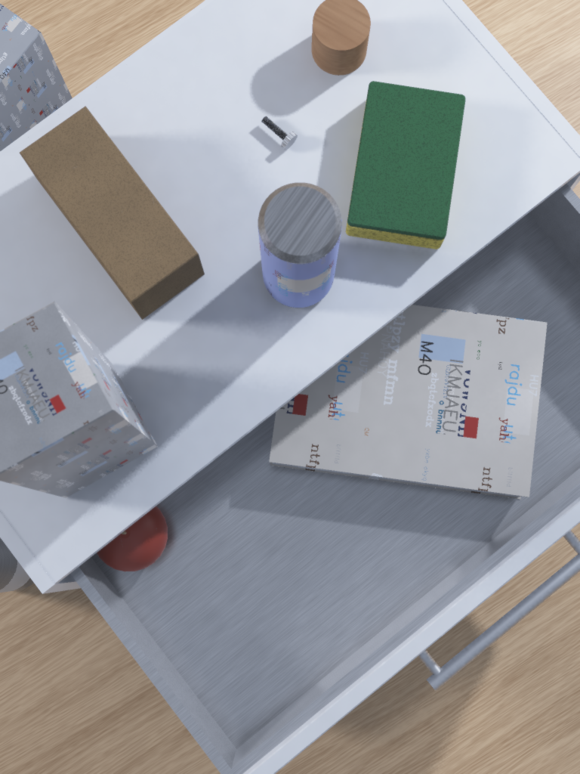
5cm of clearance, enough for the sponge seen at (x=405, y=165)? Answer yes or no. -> No.
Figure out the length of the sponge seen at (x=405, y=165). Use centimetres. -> 11.4cm.
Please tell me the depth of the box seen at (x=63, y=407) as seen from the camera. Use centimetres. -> 61.2cm.
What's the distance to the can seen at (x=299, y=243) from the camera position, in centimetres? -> 69.8cm.
